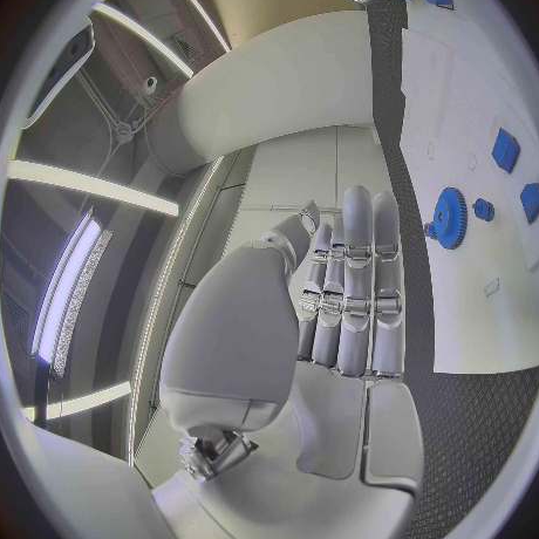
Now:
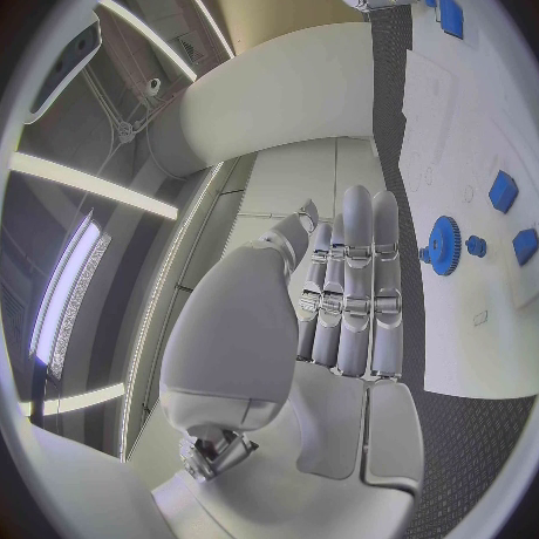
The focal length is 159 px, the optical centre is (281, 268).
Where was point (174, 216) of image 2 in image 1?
[175, 212]
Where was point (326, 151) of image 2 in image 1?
[326, 141]
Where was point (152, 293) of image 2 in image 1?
[156, 291]
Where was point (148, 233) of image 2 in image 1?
[150, 232]
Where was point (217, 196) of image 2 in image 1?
[218, 191]
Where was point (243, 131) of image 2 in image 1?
[241, 124]
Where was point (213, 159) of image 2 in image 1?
[213, 155]
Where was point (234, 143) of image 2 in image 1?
[234, 137]
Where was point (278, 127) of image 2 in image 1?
[277, 118]
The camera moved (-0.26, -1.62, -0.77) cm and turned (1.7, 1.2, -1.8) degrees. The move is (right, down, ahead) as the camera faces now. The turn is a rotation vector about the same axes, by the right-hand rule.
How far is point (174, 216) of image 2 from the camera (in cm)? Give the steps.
Match in image 1: (175, 212)
Lens distortion: too large to triangulate
Estimated depth ~ 128.9 cm
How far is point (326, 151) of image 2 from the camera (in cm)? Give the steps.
Match in image 1: (326, 141)
Lens distortion: too large to triangulate
Estimated depth ~ 134.6 cm
